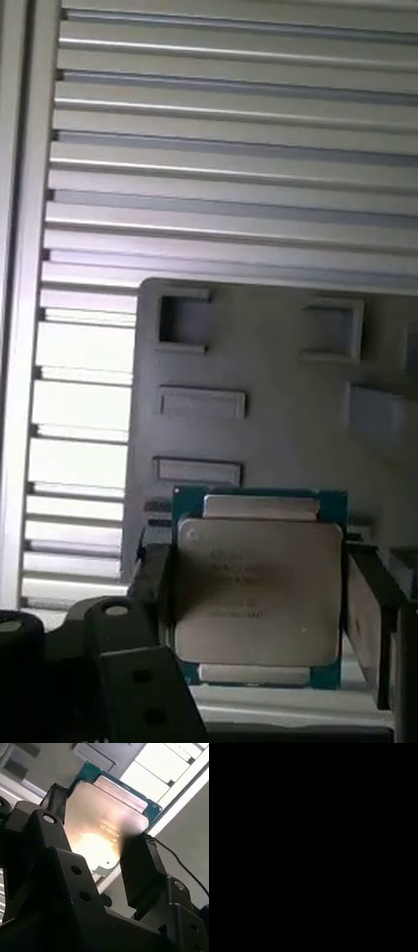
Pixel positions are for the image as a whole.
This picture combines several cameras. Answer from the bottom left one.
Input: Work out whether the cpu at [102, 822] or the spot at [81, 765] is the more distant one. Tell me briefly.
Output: The spot at [81, 765] sits farther back.
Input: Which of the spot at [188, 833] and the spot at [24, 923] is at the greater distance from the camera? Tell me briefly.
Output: That's the spot at [188, 833].
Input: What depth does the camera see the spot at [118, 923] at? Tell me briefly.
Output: Maybe 0.085 metres.
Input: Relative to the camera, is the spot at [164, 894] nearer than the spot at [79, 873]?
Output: No
